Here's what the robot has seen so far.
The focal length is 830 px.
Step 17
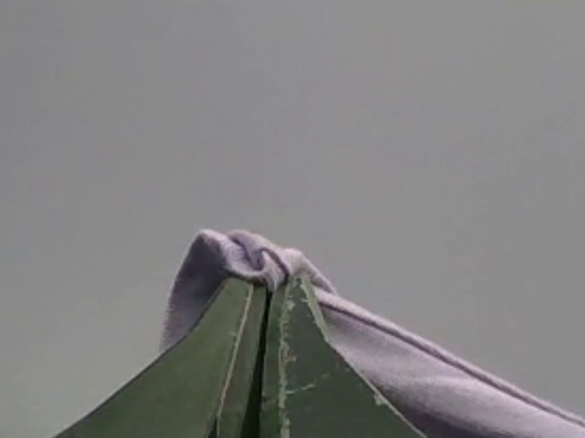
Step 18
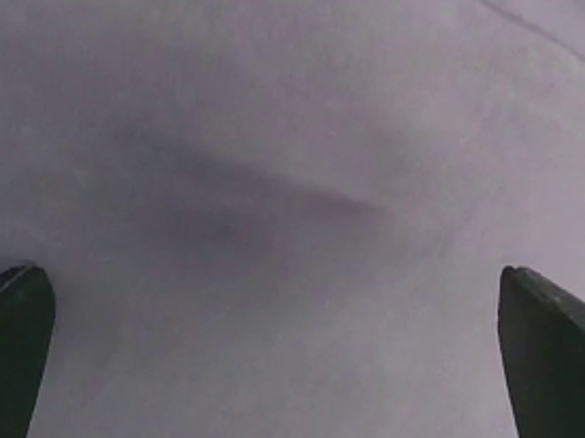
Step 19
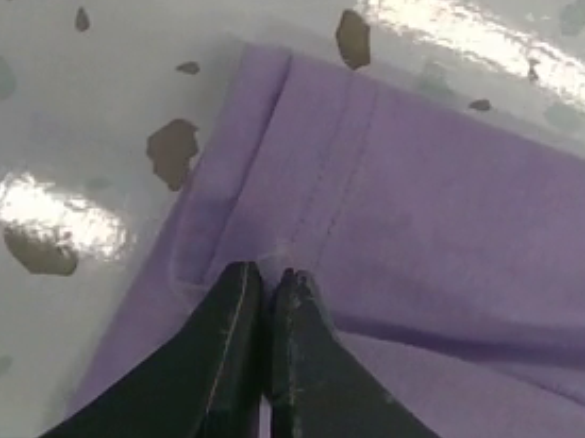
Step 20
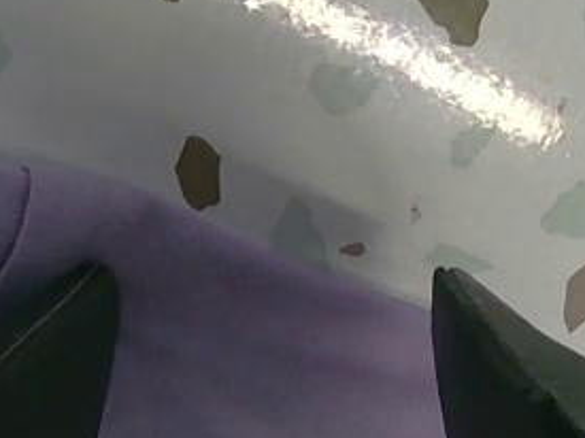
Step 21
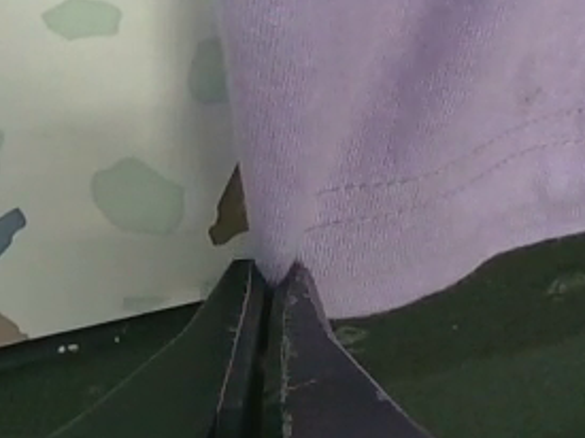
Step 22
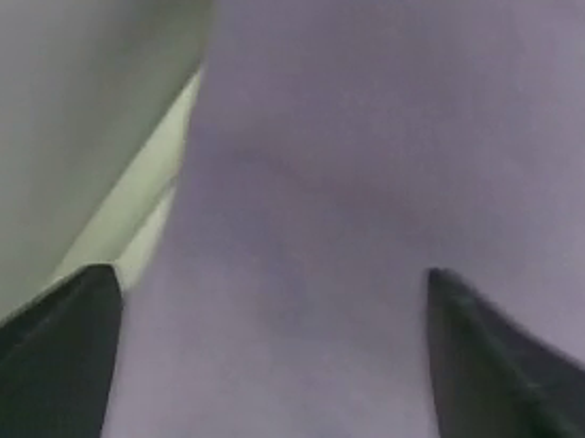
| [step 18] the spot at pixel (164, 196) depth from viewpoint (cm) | 15.7 |
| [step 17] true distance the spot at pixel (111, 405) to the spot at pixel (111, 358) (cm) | 82.5 |
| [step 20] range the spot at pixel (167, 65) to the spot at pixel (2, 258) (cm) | 4.4 |
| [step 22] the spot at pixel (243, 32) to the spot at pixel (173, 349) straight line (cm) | 9.9 |
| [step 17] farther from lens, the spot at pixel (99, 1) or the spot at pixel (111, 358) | spot at pixel (111, 358) |
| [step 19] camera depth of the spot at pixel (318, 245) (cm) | 19.7 |
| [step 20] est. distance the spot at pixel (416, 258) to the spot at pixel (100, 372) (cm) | 6.5 |
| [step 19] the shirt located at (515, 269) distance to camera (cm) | 19.9 |
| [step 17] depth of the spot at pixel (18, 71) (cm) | 78.0 |
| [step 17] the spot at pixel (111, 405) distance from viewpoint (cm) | 8.9 |
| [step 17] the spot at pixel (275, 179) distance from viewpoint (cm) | 81.4 |
